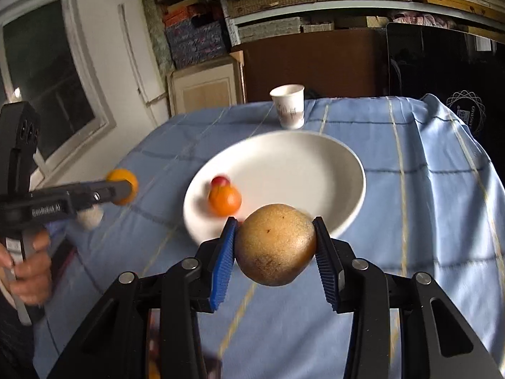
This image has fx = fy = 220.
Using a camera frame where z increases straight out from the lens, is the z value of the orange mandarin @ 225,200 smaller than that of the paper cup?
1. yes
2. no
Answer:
1
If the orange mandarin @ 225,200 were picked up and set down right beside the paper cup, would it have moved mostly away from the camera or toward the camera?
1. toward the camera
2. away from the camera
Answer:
2
